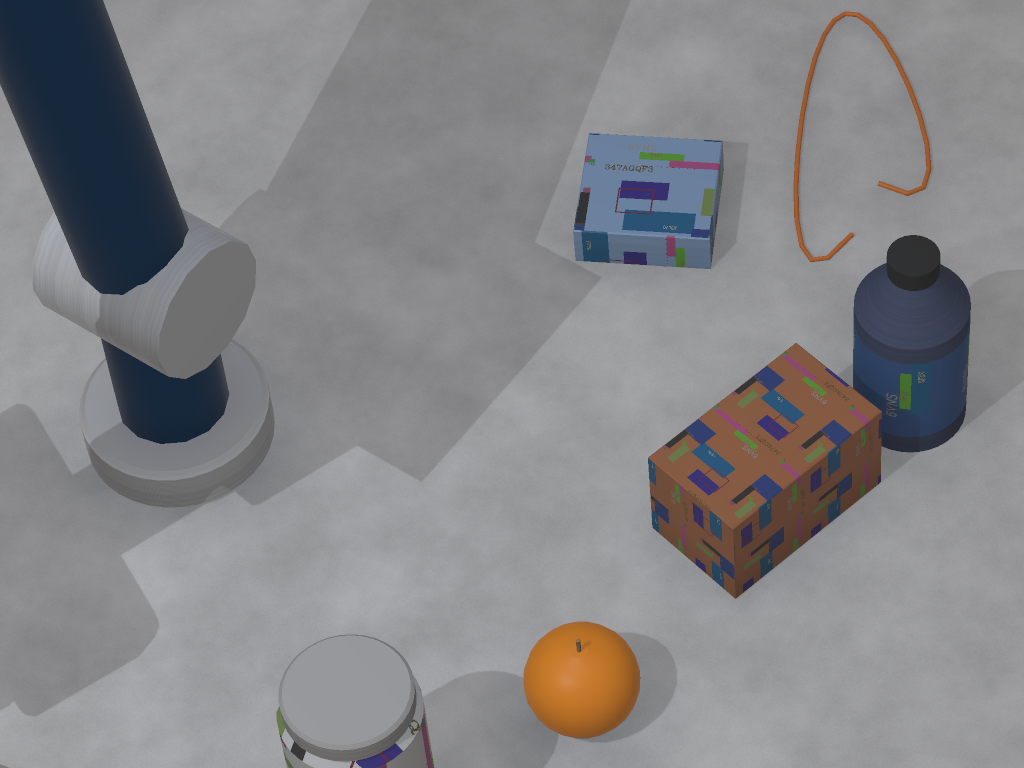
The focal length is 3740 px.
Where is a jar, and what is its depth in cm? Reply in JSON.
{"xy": [352, 707], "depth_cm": 193.8}
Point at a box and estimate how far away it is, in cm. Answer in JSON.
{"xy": [649, 201], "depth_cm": 228.0}
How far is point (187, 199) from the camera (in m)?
2.35
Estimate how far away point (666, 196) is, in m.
2.28
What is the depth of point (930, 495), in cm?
217.0
